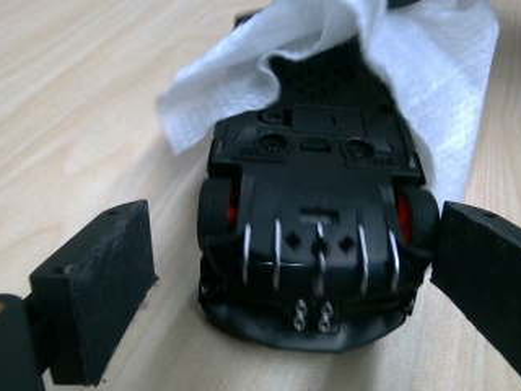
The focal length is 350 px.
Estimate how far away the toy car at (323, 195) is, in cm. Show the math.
True size ≈ 5.9 cm
Edges: (201, 195), (432, 195)
Size in the image = 432 - 201 = 231 px
Depth = focal length · true size / size in the image = 350 · 5.9 / 231 = 8.9 cm
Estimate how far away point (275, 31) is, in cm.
11.8
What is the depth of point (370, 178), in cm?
9.0
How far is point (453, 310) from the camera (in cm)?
12.7
